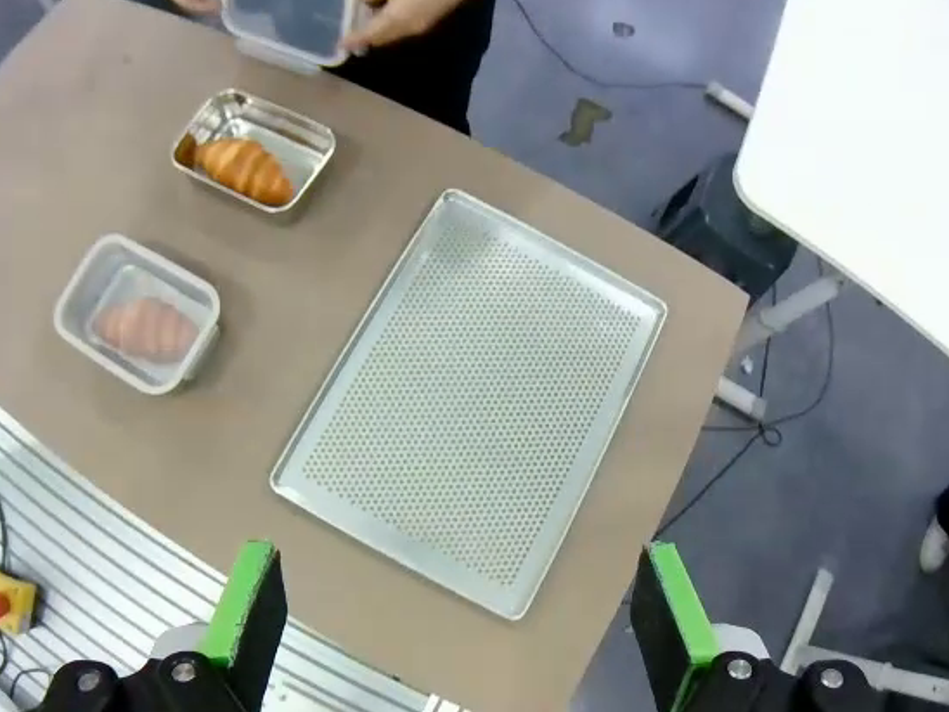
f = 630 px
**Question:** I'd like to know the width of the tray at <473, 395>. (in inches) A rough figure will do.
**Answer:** Probably around 12 in.

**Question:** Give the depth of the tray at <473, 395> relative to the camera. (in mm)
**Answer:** 688 mm.

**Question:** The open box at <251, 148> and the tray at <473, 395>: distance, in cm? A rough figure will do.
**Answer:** I get 40 cm.

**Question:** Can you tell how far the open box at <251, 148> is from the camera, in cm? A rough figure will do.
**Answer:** 69 cm.

